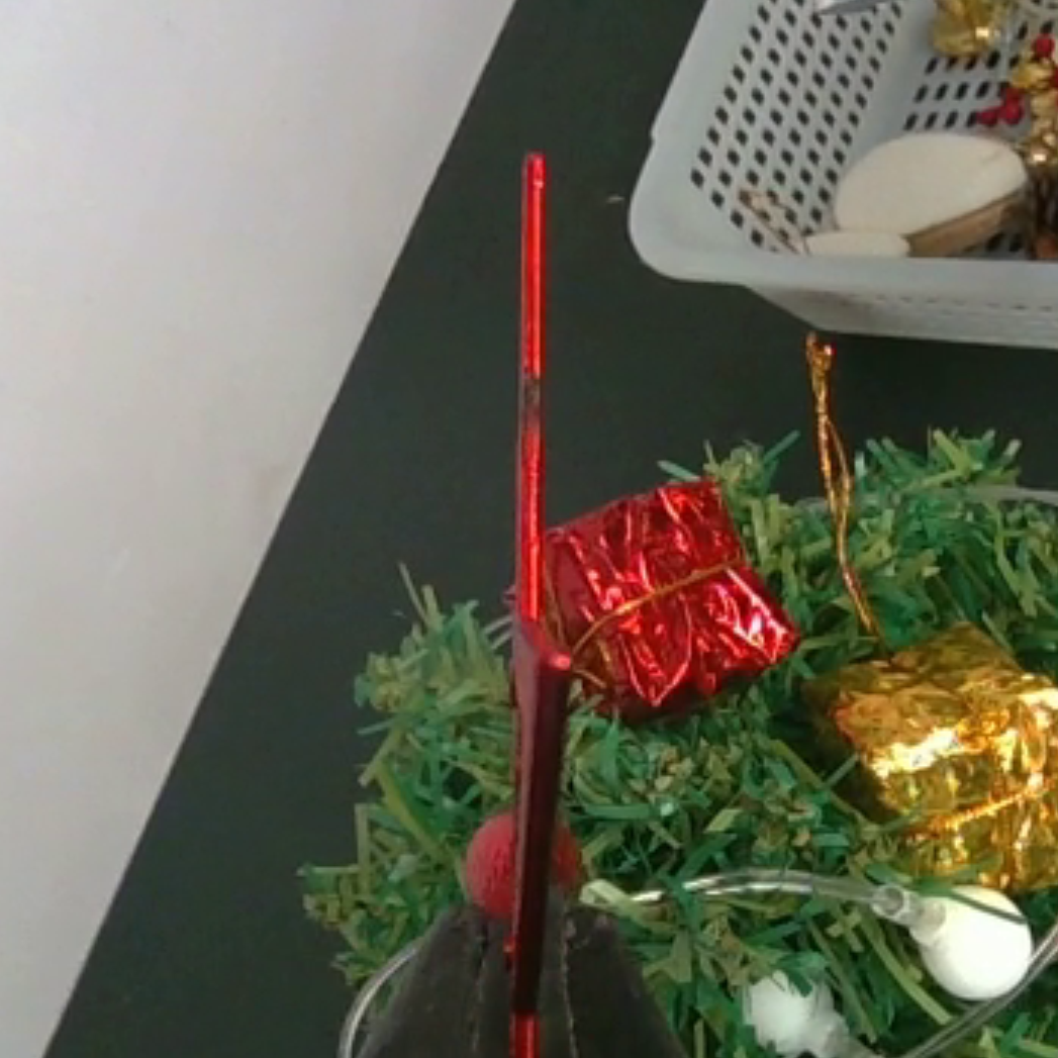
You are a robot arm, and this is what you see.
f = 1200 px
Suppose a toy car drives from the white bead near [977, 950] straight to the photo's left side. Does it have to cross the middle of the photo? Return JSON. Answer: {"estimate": "yes"}
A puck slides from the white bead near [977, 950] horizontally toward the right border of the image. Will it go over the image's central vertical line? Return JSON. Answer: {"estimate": "no"}
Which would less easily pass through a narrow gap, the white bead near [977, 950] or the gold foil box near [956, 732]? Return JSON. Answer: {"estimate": "the gold foil box"}
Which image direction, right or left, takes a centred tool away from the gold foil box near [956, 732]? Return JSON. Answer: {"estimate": "left"}
